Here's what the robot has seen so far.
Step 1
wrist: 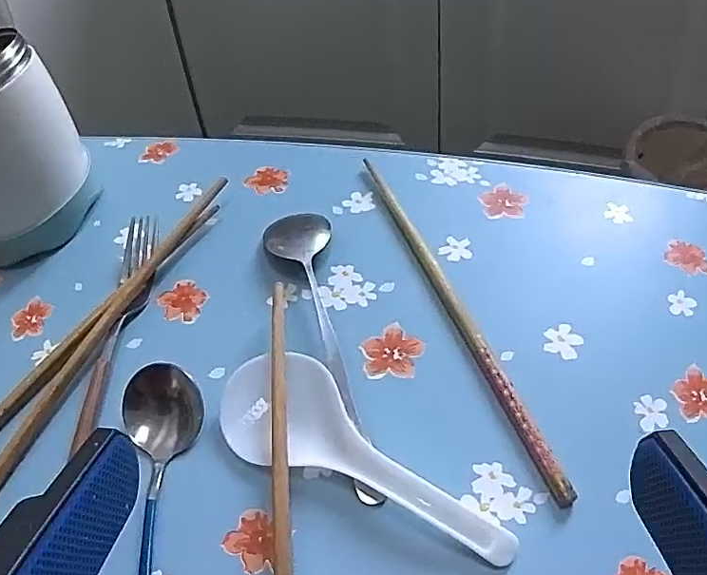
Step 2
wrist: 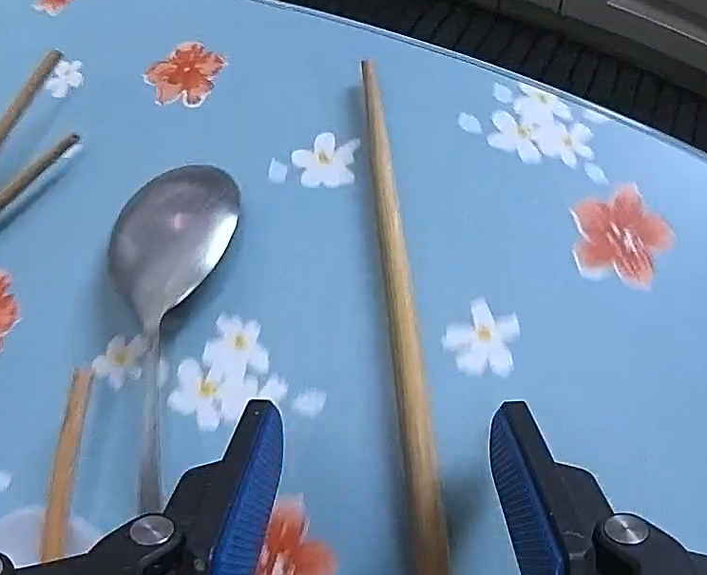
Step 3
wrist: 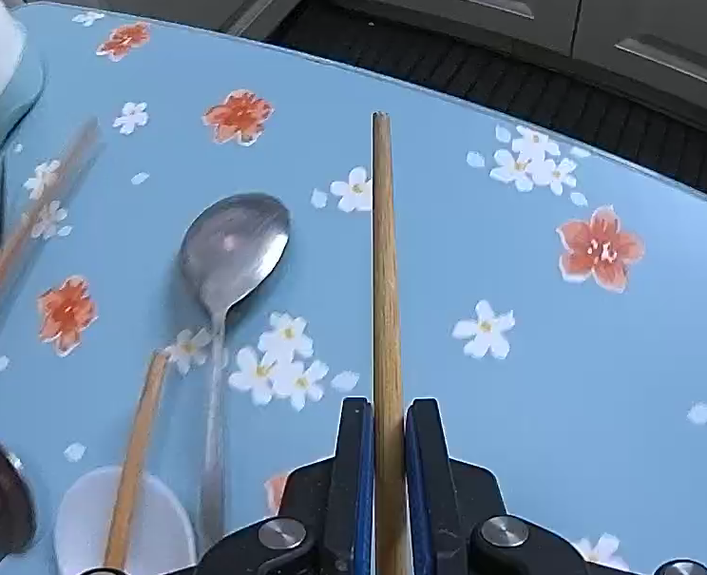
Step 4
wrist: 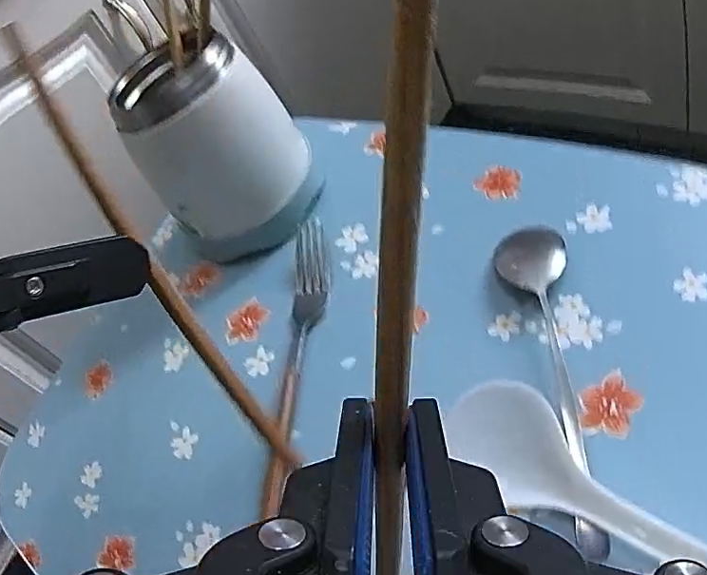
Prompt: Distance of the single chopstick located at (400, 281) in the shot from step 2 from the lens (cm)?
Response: About 14.4 centimetres.

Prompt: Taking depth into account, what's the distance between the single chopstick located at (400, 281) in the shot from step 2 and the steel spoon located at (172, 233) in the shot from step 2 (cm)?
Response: About 6.4 centimetres.

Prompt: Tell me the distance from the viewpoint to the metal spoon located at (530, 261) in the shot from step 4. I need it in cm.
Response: About 29.0 centimetres.

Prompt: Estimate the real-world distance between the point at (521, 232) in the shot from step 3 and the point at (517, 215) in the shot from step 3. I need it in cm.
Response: About 0.7 centimetres.

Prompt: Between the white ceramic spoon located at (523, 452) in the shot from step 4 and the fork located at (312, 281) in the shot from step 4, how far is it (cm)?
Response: About 16.7 centimetres.

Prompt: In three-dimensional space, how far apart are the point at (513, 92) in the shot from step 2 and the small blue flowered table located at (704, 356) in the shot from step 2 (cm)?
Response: About 9.6 centimetres.

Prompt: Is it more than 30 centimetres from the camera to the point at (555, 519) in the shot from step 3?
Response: No.

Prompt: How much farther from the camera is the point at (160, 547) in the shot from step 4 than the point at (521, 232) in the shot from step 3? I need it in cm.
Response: 9.2 centimetres.

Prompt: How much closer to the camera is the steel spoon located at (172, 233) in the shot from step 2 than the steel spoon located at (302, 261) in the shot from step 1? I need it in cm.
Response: 14.8 centimetres.

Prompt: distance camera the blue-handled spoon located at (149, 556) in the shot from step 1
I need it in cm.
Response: About 21.8 centimetres.

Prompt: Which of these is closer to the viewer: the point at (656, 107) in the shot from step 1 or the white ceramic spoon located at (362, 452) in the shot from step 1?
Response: The white ceramic spoon located at (362, 452) in the shot from step 1.

